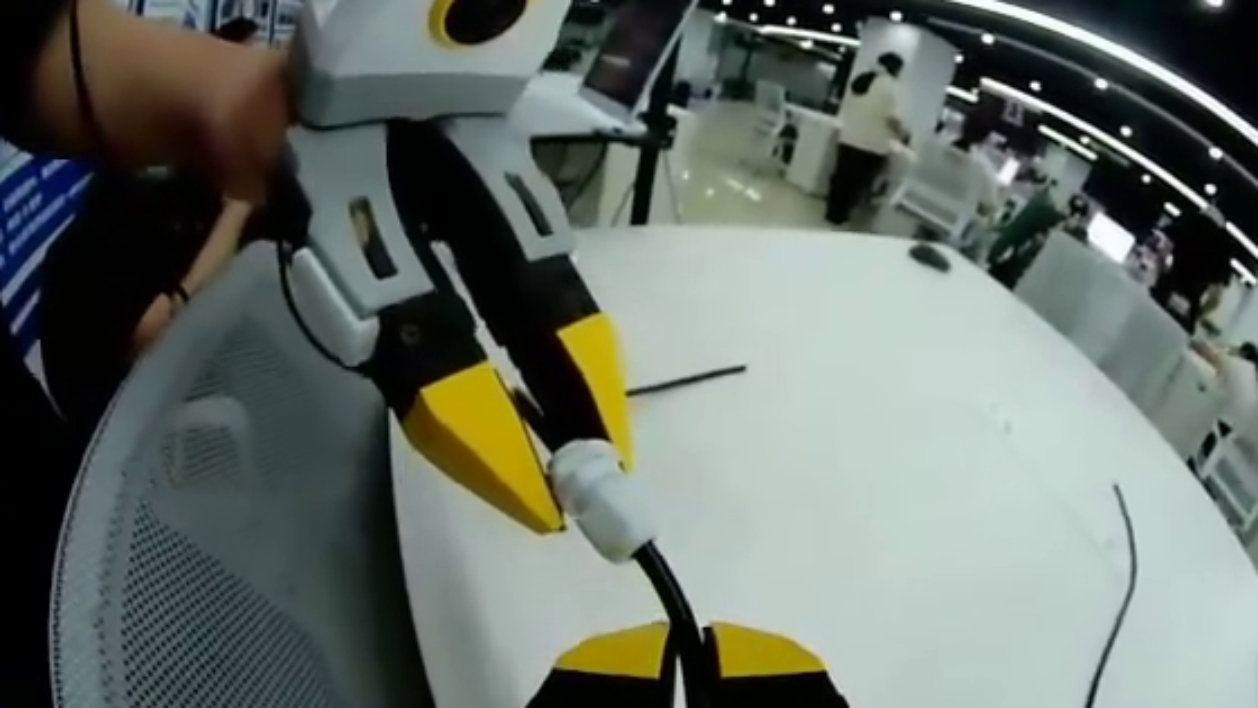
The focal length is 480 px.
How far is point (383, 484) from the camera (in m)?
0.289
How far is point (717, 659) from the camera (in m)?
0.086
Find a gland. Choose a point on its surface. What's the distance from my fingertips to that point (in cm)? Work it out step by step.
Where the fingertips would meet: at (686, 611), depth ≈ 12.5 cm
Gland: at (598, 486), depth ≈ 11.9 cm
Forward = object depth - fingertip depth = 11.9 - 12.5 = -0.6 cm
Right of the fingertips ≈ -2.3 cm
Down from the fingertips ≈ -3.8 cm
Distance = sqrt(forward^2 + right^2 + down^2) = sqrt((-0.6)^2 + (-2.3)^2 + (-3.8)^2) = 4.5 cm
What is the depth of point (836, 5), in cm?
415.0
